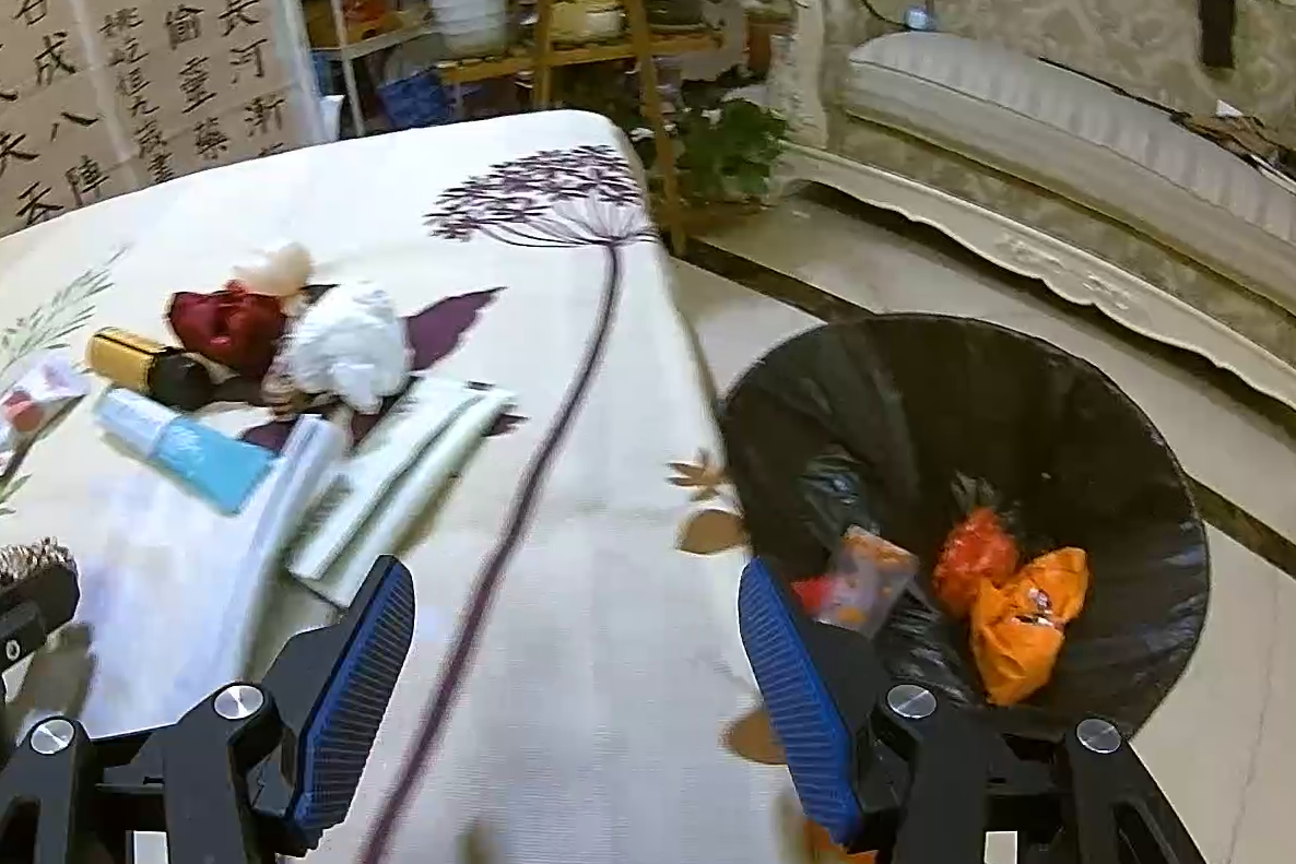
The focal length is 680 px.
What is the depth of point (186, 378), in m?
0.22
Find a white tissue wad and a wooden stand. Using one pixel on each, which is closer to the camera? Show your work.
White tissue wad: at (348, 345), depth ≈ 20.1 cm
Wooden stand: at (639, 45), depth ≈ 113.0 cm
Comparison: 20.1 < 113.0
Closer: white tissue wad
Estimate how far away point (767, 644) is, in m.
0.10
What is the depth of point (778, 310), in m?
1.29
